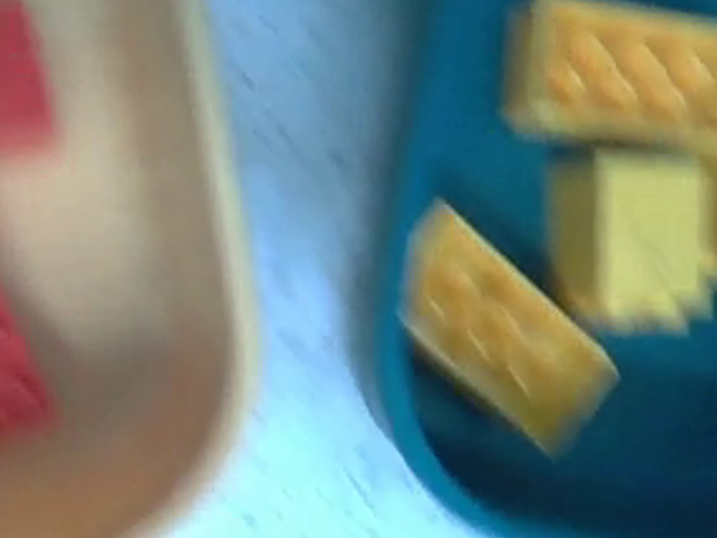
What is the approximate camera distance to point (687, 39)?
0.28m

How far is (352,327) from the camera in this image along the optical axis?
0.28 m

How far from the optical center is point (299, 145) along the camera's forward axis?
0.899ft

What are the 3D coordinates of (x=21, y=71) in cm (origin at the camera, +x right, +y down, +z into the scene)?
(-7.5, -4.3, 22.2)

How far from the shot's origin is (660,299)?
0.27m

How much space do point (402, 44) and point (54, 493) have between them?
0.506 feet

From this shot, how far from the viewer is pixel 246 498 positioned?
0.867ft

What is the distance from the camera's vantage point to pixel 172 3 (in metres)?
0.21

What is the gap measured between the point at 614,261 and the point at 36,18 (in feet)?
0.53

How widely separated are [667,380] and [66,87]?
19.2 centimetres

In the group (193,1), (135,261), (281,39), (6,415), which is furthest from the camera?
(281,39)

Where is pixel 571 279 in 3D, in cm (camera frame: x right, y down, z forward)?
(5.9, 0.3, 27.6)

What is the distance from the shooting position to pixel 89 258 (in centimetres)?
25.2

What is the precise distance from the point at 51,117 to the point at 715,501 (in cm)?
21.5

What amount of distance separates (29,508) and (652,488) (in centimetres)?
18.0

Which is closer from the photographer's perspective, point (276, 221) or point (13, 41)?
point (13, 41)

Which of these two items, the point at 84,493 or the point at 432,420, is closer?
the point at 84,493

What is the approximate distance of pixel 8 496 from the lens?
238 millimetres

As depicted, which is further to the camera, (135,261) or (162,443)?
(135,261)

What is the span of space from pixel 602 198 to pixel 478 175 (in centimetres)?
3.8

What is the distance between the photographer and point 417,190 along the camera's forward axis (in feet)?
0.70

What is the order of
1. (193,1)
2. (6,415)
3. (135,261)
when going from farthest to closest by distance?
(135,261) → (6,415) → (193,1)

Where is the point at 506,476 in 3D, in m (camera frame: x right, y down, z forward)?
(0.043, 0.060, 0.281)
